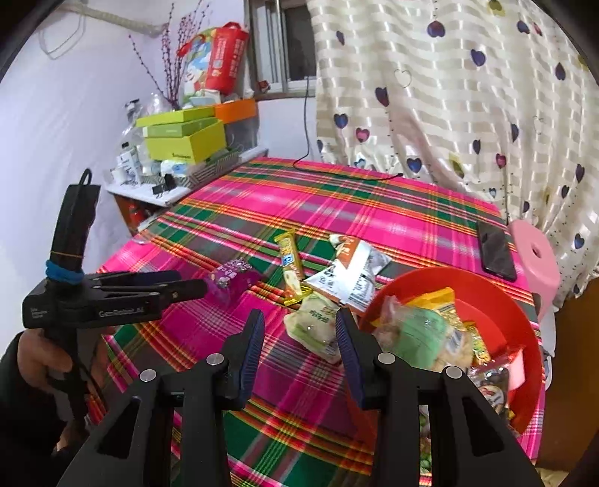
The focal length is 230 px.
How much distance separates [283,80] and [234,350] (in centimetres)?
93.7

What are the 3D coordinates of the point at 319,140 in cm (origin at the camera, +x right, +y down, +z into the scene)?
(6.9, -37.9, 69.8)

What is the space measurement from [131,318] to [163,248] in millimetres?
292

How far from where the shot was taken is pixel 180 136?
520mm

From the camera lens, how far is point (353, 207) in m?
0.44

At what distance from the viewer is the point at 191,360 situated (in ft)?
0.71

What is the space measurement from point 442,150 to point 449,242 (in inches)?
12.37

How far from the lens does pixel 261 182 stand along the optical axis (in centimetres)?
56.0

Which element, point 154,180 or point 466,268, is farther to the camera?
point 154,180

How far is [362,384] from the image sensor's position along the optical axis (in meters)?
0.07

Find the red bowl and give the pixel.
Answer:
(524, 318)

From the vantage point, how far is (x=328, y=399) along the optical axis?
0.18m

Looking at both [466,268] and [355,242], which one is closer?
[355,242]

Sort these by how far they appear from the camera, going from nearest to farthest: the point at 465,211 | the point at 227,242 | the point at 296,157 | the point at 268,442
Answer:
the point at 268,442 → the point at 227,242 → the point at 465,211 → the point at 296,157

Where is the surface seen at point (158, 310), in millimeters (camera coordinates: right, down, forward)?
(-100, 40, 139)

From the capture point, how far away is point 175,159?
0.60 m

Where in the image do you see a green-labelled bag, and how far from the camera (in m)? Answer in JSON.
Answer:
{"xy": [423, 337], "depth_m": 0.128}

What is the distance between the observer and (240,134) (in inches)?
30.65

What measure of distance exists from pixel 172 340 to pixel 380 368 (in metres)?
0.25
